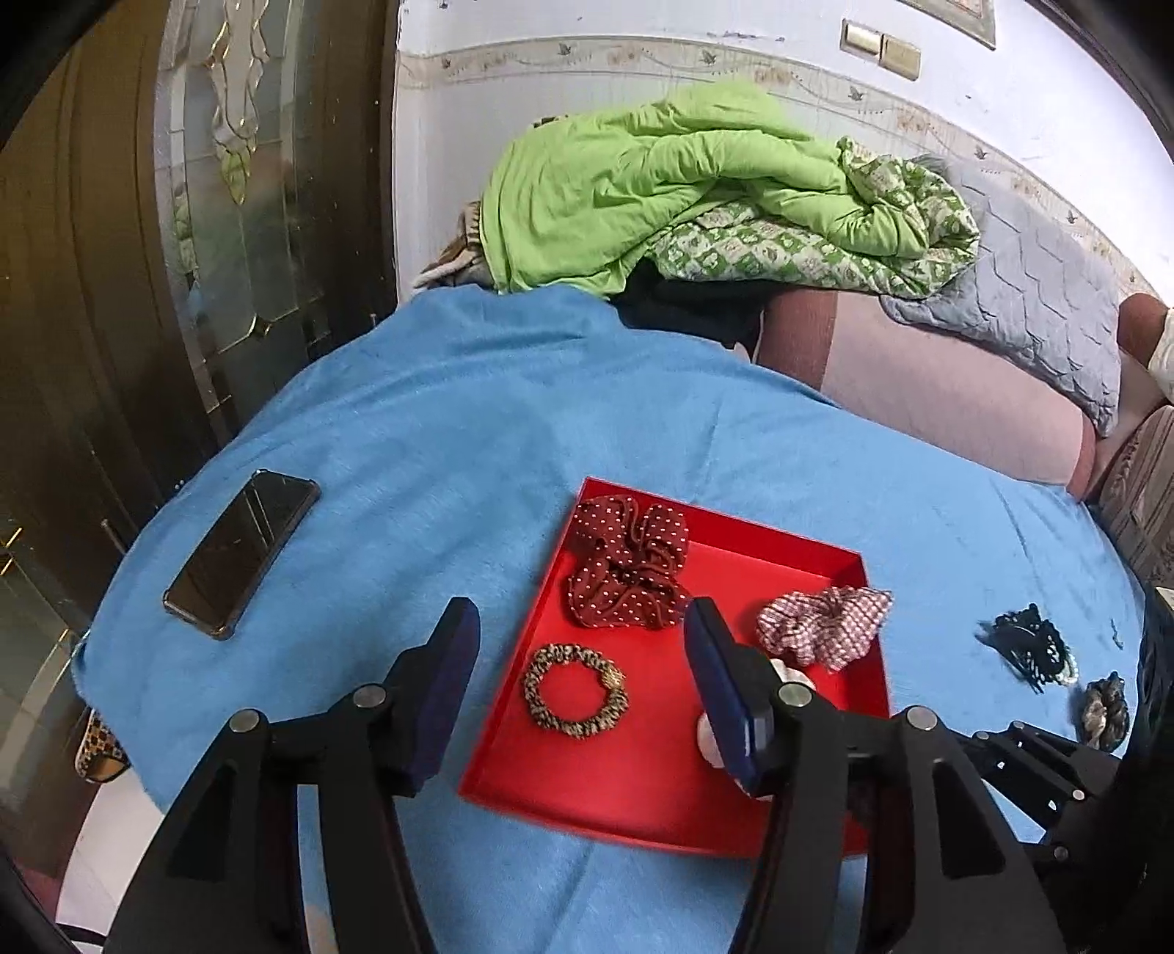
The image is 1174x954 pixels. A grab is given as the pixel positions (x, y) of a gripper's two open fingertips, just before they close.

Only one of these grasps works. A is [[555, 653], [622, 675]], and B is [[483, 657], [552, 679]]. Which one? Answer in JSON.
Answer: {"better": "B", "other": "misses"}

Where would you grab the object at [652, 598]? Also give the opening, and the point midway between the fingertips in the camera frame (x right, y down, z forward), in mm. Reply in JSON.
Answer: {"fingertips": [[511, 628], [550, 640]], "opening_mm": 24, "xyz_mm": [-31, 85, 256]}

